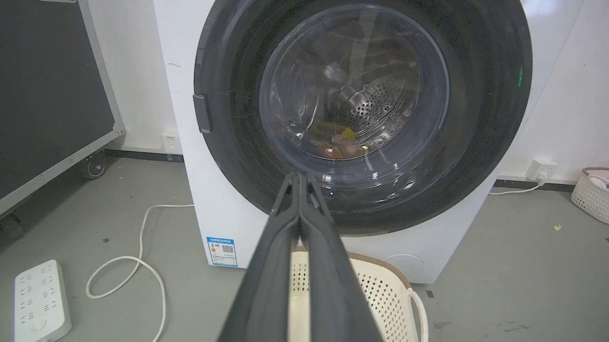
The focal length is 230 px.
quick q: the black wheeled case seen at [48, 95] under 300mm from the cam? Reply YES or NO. NO
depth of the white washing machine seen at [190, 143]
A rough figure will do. about 437mm
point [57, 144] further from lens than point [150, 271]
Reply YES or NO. YES
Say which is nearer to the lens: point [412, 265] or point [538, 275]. point [412, 265]
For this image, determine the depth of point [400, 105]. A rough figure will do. about 409mm
